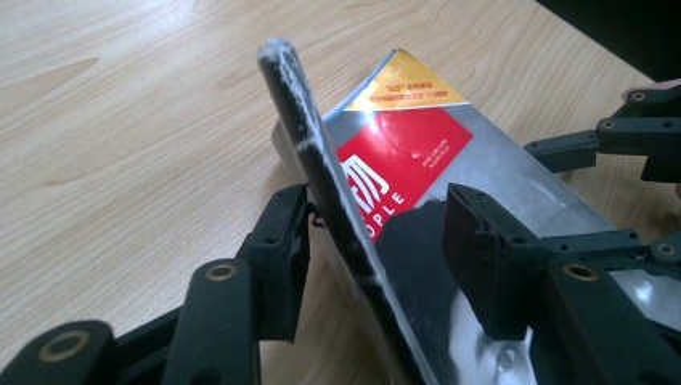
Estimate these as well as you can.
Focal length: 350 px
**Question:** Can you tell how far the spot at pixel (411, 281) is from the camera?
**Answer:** about 153 millimetres

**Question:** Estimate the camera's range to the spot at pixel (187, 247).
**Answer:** about 150 millimetres

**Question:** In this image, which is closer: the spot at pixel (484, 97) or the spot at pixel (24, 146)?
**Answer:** the spot at pixel (24, 146)

